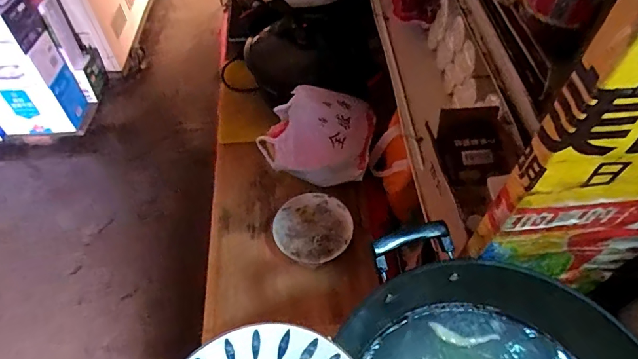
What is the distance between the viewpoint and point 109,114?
2.345 meters

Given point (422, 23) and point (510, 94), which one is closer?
point (510, 94)

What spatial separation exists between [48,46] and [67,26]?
0.195 m

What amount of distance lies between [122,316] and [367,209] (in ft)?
3.430

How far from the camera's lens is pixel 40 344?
4.917 ft

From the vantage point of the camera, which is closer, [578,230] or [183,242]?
[578,230]

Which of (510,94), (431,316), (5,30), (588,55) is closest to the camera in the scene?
(588,55)

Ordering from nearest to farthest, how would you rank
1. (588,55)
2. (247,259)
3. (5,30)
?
1. (588,55)
2. (247,259)
3. (5,30)

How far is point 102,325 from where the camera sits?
1514 millimetres

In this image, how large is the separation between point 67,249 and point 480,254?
1661 mm

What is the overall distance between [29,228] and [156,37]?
1166mm

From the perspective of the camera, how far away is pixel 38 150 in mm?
2132

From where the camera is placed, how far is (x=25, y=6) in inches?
62.86

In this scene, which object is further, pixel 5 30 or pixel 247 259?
pixel 5 30

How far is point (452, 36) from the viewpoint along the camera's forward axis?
32.75 inches

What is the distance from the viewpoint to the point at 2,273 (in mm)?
1582

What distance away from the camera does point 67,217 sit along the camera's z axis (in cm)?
179.7

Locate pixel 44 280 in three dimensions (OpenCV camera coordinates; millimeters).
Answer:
(-999, 369, 1557)

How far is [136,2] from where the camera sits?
2.186 m

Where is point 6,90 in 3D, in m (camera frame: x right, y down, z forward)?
(-1.299, -0.371, 1.774)

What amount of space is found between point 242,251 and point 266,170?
0.235 meters

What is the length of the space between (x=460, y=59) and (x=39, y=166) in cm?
200.8

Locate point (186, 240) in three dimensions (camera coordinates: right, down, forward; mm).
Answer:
(-502, 229, 1617)
